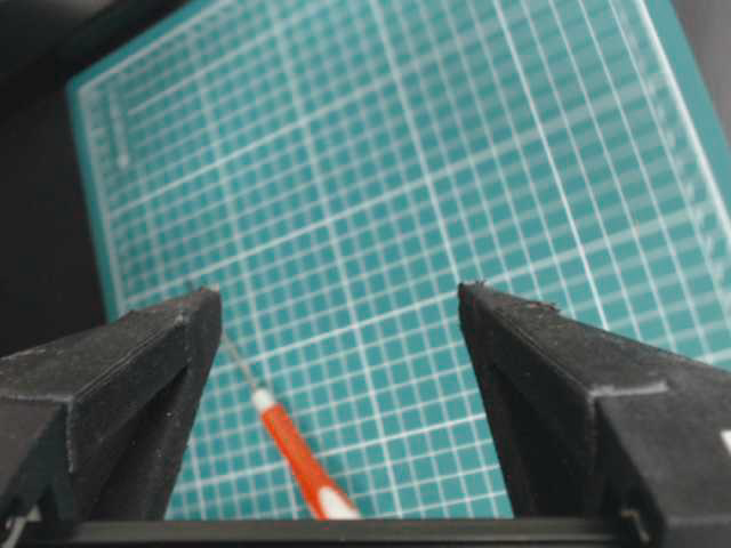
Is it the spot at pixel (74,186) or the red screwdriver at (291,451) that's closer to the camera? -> Comparing the spot at pixel (74,186) and the red screwdriver at (291,451), the smaller distance from the camera belongs to the red screwdriver at (291,451).
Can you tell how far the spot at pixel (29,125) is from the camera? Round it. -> The spot at pixel (29,125) lies at roughly 43 centimetres from the camera.
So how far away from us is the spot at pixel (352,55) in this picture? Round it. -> The spot at pixel (352,55) is at a depth of 33 centimetres.
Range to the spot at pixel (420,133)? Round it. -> The depth of the spot at pixel (420,133) is 31 centimetres.
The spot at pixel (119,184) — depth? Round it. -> The spot at pixel (119,184) sits 39 centimetres from the camera.
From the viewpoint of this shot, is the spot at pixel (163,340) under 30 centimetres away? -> Yep.
